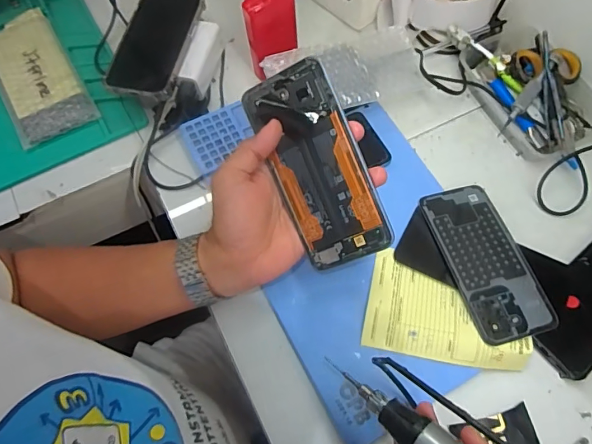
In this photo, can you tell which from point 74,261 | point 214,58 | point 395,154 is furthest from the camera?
point 214,58

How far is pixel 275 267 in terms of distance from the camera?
1.254 ft

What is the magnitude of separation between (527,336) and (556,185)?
188 mm

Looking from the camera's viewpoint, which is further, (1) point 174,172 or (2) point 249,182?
(1) point 174,172

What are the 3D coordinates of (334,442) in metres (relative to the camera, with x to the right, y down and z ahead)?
(0.034, 0.194, 0.379)

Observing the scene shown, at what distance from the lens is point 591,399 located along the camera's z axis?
0.387m

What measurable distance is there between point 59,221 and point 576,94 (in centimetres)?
61.4

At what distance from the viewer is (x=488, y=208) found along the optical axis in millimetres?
461

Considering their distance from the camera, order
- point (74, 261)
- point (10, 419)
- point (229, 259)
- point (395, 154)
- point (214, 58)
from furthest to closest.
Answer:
point (214, 58) → point (395, 154) → point (74, 261) → point (229, 259) → point (10, 419)

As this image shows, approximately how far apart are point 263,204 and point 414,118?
250 mm

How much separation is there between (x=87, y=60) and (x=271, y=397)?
464 millimetres

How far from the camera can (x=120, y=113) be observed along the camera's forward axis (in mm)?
532

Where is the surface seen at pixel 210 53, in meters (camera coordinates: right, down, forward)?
(-0.101, -0.201, 0.543)

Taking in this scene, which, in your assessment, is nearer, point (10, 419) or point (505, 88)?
point (10, 419)

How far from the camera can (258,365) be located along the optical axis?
1.368ft

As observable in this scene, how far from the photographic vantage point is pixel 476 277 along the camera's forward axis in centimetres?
41.9

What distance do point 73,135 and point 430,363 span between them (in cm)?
46.0

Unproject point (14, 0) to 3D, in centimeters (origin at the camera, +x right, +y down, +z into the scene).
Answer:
(-36.8, -29.0, 61.6)

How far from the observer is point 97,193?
1.690 ft

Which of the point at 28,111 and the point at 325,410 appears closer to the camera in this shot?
the point at 325,410

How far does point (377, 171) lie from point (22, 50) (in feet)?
1.537

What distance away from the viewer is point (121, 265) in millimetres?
403

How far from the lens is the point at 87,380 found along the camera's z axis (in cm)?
32.1
